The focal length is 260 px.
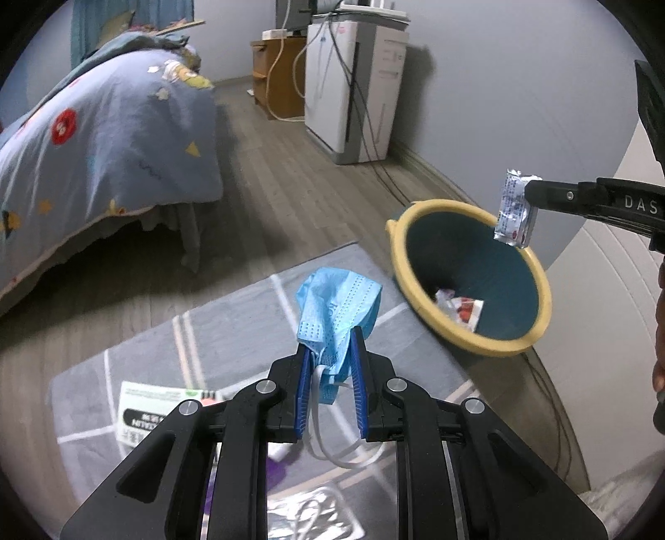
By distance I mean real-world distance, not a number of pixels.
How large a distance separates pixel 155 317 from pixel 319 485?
52.5 centimetres

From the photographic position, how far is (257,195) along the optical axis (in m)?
0.780

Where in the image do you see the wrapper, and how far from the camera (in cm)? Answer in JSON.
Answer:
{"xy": [514, 210], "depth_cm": 15.1}

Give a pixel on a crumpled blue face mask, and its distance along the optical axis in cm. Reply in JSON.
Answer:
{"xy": [339, 308], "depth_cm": 13.8}

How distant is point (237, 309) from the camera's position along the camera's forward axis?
275 millimetres

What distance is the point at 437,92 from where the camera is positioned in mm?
667

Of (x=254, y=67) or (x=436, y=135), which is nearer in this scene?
(x=436, y=135)

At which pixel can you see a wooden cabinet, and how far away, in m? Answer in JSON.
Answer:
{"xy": [277, 79], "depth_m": 1.049}

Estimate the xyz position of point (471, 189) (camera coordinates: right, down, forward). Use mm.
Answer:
(458, -281, 722)

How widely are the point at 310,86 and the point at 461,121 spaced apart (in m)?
0.646

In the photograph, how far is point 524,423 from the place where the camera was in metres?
0.386

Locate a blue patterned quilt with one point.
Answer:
[104, 137]

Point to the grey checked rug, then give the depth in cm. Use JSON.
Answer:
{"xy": [233, 332], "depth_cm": 25.8}

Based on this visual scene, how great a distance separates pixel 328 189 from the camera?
823 mm

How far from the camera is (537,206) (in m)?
0.130

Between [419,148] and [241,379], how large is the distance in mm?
970

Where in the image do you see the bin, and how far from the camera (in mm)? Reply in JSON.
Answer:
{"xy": [420, 249], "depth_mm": 413}

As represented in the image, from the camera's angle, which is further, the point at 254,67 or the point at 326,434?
the point at 254,67

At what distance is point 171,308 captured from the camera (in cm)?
51.2

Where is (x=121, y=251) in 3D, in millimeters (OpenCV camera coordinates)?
(-656, -70, 594)

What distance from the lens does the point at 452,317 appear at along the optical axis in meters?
0.433

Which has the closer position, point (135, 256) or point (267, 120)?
point (135, 256)

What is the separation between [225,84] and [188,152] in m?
2.675
